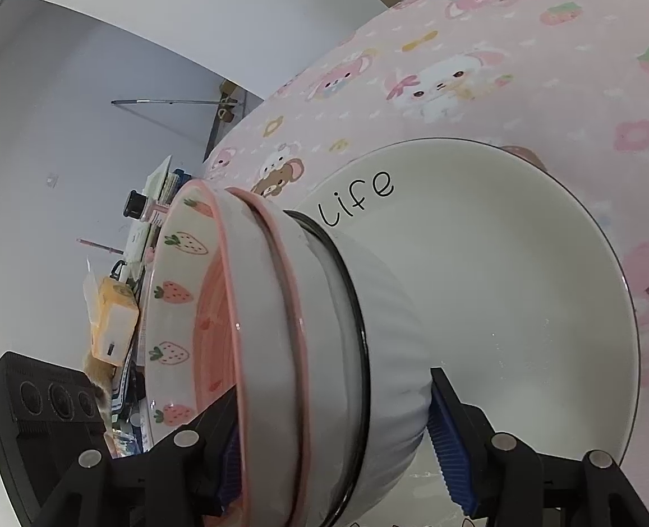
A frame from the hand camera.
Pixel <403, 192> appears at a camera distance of 16.4 centimeters.
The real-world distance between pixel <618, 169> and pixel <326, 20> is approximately 156.3 centimeters.
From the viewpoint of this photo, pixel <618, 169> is 11.1 centimeters away.
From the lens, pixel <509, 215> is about 12.0 centimeters away.
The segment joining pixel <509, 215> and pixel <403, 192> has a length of 5.7 centimeters.
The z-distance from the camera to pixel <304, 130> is 32.0 centimeters.
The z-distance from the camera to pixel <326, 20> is 126.5 centimeters.
